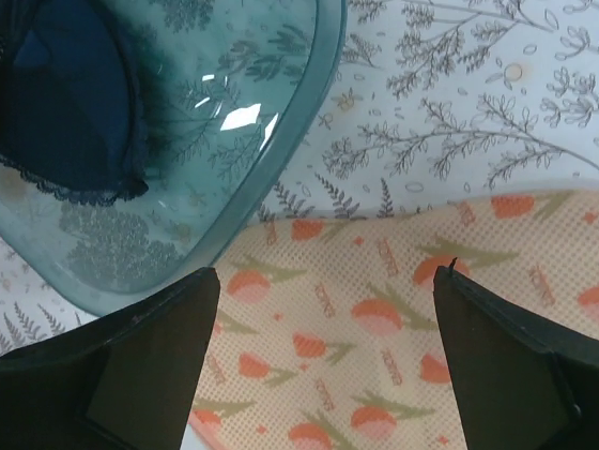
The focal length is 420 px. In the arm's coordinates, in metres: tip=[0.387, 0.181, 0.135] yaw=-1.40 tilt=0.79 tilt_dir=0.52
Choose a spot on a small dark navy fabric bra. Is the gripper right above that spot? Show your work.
Small dark navy fabric bra: at (63, 100)
Spot straight below the gripper: (382, 235)
Error right in the image ≈ -0.217 m
Error up in the image ≈ 0.083 m
Image right, in the arm's axes = (cos(yaw), sin(yaw)) = (cos(-1.40), sin(-1.40)) = (0.170, -0.985)
Image up, in the arm's axes = (-sin(yaw), cos(yaw)) = (0.985, 0.170)
Move = error right × image right + error up × image up = -0.217 × (0.170, -0.985) + 0.083 × (0.985, 0.170) = (0.045, 0.228) m
Goal = tip + move = (0.387, 0.181) + (0.045, 0.228) = (0.432, 0.409) m
Distance to move = √(0.045² + 0.228²) = 0.232 m
Lined up (within 0.02 m)? 0.232 ≥ 0.02, so no
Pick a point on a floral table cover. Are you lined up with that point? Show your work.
Floral table cover: at (491, 76)
Spot straight below the gripper: (382, 235)
Error right in the image ≈ 0.055 m
Error up in the image ≈ 0.088 m
Image right, in the arm's axes = (cos(yaw), sin(yaw)) = (cos(-1.40), sin(-1.40)) = (0.170, -0.985)
Image up, in the arm's axes = (-sin(yaw), cos(yaw)) = (0.985, 0.170)
Move = error right × image right + error up × image up = 0.055 × (0.170, -0.985) + 0.088 × (0.985, 0.170) = (0.096, -0.039) m
Goal = tip + move = (0.387, 0.181) + (0.096, -0.039) = (0.483, 0.142) m
Distance to move = √(0.096² + (-0.039)²) = 0.104 m
Lined up (within 0.02 m)? 0.104 ≥ 0.02, so no
